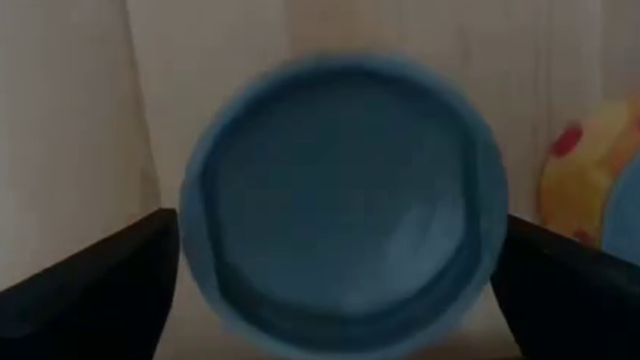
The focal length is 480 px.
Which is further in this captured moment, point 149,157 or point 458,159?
point 149,157

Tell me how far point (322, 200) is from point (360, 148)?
13 mm

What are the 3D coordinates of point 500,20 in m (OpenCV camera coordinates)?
(0.057, -0.050, 0.151)

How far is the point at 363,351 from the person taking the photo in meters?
0.10

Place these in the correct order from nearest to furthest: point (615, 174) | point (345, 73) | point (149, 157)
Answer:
point (345, 73) → point (615, 174) → point (149, 157)

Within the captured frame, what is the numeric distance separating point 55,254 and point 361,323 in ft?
0.38

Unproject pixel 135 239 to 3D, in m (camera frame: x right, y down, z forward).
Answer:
(-0.033, 0.011, 0.085)

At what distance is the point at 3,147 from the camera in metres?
0.15

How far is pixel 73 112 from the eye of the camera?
15.1cm

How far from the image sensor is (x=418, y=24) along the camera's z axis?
0.15 m

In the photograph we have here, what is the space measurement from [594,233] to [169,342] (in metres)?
0.14

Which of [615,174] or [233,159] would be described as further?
[615,174]

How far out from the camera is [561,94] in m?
0.16

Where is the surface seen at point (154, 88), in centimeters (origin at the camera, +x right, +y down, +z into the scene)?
(-5.3, -2.9, 15.0)

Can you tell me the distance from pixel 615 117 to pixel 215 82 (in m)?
0.12

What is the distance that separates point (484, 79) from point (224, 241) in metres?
0.10

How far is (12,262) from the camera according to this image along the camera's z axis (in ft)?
0.53

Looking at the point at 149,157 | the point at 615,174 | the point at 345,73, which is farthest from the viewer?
the point at 149,157

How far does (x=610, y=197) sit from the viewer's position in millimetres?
133

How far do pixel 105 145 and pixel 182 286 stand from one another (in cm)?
5.5

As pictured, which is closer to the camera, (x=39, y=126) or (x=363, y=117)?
(x=363, y=117)

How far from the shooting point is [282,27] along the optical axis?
14.8 centimetres

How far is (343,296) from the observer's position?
0.11m
